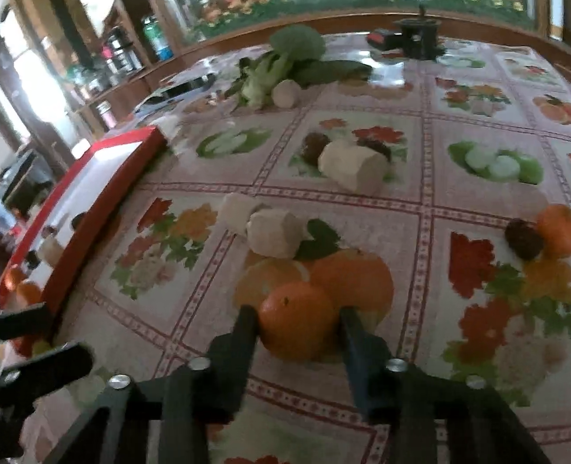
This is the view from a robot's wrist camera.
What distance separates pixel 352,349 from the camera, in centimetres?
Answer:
8.6
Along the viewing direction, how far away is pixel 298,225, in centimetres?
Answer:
15.0
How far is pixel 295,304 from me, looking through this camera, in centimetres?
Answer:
10.6
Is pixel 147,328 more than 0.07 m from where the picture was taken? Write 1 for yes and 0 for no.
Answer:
1
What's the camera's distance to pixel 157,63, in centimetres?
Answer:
119.7
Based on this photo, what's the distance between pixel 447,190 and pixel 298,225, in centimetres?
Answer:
10.1
